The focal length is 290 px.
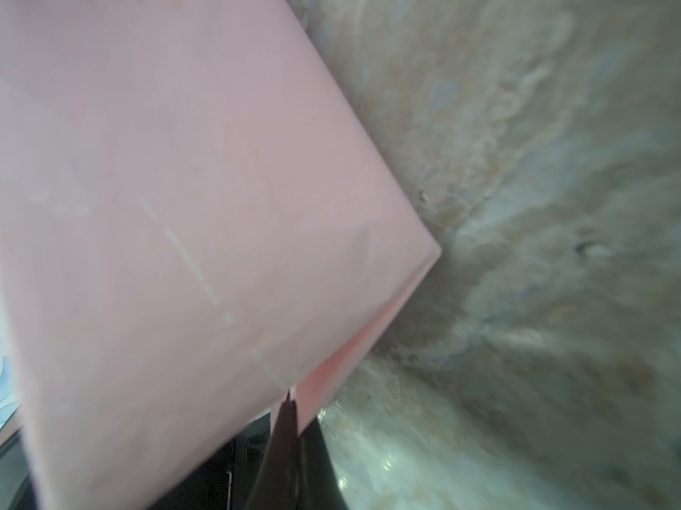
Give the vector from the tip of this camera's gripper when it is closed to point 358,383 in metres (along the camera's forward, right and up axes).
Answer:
(0.033, 0.023, -0.002)

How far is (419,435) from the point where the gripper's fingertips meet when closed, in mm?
47

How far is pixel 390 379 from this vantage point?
11.0 cm

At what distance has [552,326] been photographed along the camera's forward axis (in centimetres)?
6.7

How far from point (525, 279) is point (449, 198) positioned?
0.023 m

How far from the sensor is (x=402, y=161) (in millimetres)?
79

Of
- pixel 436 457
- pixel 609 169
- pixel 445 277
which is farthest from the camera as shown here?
pixel 436 457

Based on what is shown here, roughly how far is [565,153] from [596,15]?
1.8 cm

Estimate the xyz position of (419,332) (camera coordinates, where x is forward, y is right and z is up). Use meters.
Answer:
(0.093, 0.023, -0.023)

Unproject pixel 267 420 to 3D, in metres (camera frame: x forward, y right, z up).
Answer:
(0.166, -0.045, -0.093)

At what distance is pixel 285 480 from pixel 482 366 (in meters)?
0.056

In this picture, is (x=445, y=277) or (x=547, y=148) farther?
(x=445, y=277)

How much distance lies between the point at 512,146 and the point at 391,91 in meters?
0.031

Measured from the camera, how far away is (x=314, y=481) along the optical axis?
61 millimetres

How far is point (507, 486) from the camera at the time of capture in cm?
8.8

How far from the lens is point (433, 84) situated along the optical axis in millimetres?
68

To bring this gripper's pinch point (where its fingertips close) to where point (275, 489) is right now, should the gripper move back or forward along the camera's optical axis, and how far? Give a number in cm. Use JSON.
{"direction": "back", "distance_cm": 3.4}

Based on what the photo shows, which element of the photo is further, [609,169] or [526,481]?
[526,481]

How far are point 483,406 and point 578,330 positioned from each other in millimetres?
34

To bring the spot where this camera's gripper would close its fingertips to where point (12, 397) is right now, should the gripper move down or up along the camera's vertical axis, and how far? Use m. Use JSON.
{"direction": "down", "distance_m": 0.206}

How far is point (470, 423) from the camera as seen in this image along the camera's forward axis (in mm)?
90

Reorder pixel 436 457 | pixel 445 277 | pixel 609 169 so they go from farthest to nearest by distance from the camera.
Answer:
pixel 436 457 > pixel 445 277 > pixel 609 169

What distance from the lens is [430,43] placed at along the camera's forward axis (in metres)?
0.065

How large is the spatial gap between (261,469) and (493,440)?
0.064 meters

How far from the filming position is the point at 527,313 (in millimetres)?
70

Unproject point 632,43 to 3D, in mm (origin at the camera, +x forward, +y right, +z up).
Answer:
(49, 41, 28)

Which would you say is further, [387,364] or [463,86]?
[387,364]
